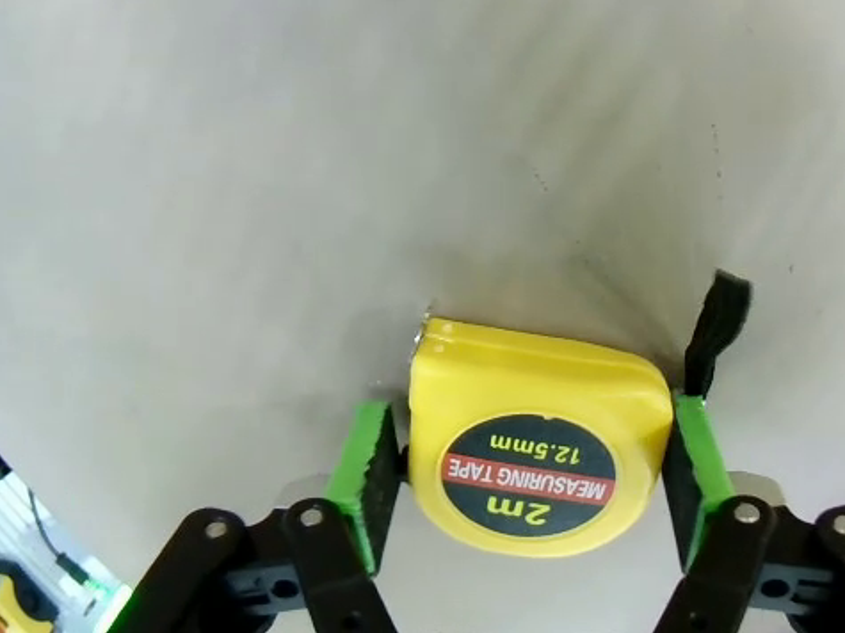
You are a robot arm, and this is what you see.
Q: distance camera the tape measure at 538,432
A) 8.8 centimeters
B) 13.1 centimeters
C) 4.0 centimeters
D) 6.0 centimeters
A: B)
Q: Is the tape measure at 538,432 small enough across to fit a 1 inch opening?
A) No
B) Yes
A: A)
